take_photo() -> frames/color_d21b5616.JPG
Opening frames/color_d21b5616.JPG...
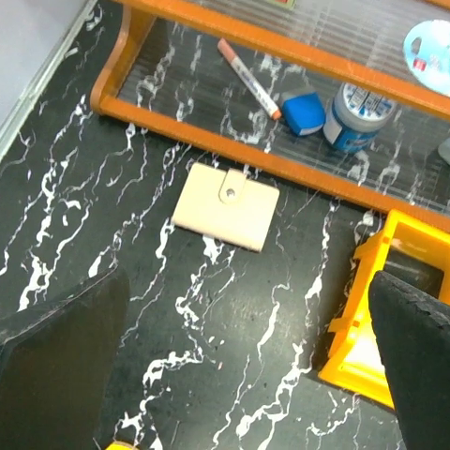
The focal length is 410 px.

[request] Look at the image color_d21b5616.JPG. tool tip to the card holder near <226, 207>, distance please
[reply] Roughly 30.6 cm.
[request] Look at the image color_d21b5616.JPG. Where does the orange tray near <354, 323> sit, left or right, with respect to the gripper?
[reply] Right.
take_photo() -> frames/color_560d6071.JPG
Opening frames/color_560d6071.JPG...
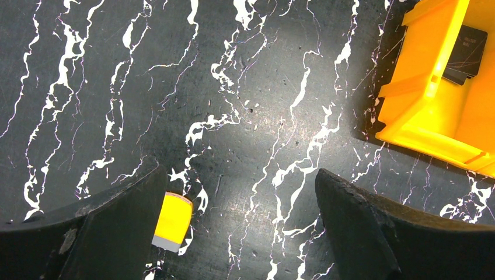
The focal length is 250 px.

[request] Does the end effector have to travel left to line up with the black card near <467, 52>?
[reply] No.
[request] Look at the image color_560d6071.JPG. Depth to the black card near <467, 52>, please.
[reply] Roughly 29.4 cm.
